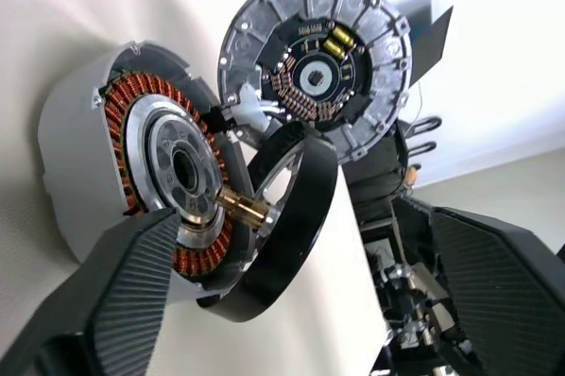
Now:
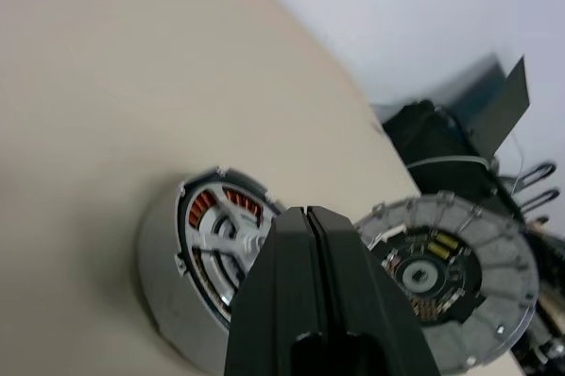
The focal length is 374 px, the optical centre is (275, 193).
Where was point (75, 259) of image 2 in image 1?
out of view
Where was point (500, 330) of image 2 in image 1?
moved
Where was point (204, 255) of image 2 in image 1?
moved
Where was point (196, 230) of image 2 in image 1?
moved
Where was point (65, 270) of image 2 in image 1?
out of view
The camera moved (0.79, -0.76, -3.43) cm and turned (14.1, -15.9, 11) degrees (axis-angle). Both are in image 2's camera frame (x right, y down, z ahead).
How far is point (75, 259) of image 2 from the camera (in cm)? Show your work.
In image 1: out of view, so can't triangulate
Depth ~ 14.1 cm
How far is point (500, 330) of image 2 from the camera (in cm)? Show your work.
In image 1: it moved, so can't triangulate
Depth ~ 13.1 cm
